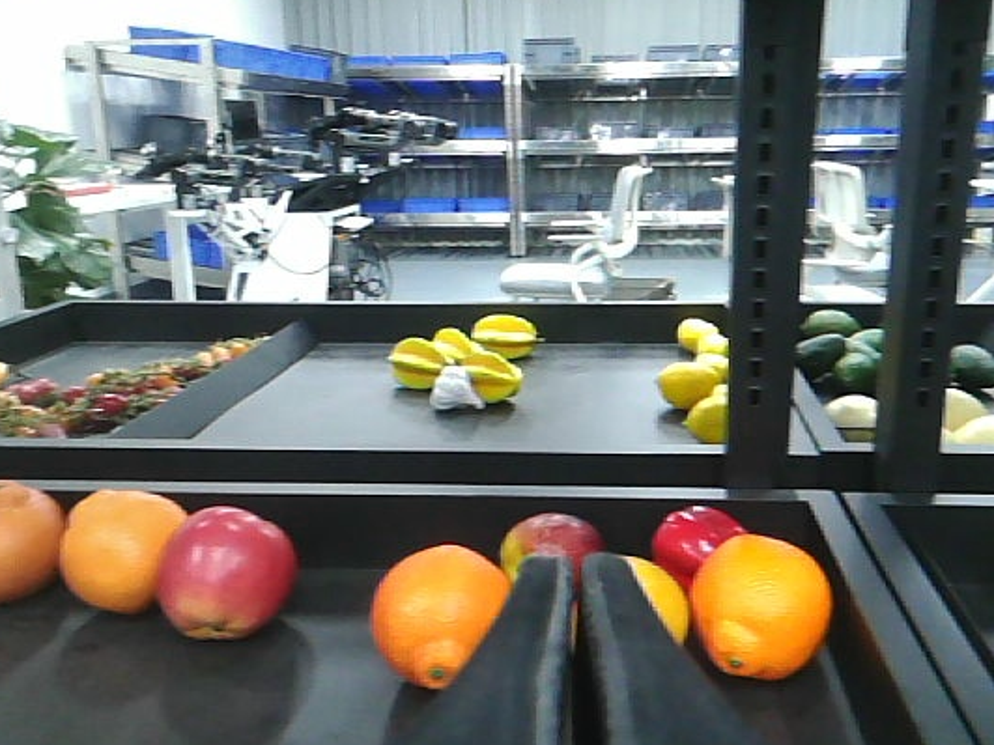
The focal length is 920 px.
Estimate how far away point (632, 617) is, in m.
0.099
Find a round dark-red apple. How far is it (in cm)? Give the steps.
Location: (230, 562)
Edge pixels: (166, 547), (281, 605)
Size in pixels = √((281 − 166)² + (605 − 547)²) = 129 px
Physical size ≈ 9.1 cm
Distance = focal length × physical size / size in pixels = 920 × 9.1 / 129 = 64.9 cm
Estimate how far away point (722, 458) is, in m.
0.856
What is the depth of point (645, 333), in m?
1.552
